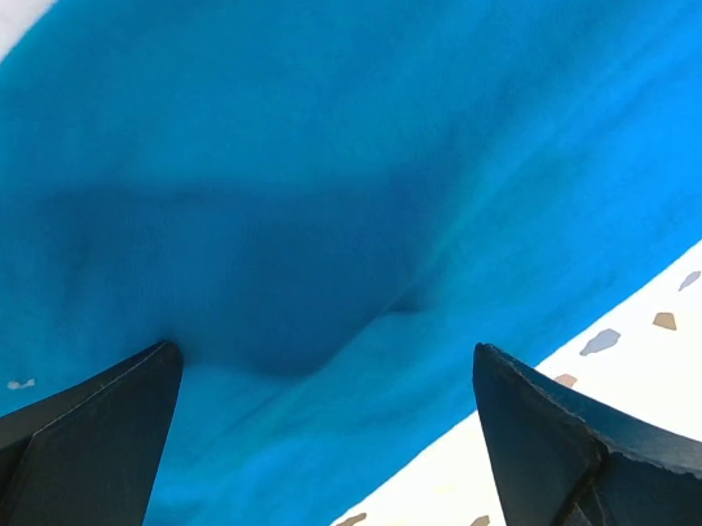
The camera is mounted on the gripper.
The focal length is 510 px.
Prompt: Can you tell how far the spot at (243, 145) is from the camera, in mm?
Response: I'd estimate 128 mm.

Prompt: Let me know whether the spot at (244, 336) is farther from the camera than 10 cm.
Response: yes

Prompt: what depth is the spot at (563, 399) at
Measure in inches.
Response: Somewhere near 3.8 in.

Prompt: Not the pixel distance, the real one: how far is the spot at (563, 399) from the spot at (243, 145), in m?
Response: roughly 0.094 m

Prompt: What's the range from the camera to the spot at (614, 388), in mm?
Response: The depth is 224 mm.

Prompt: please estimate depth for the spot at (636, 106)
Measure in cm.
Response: Its depth is about 15.2 cm.

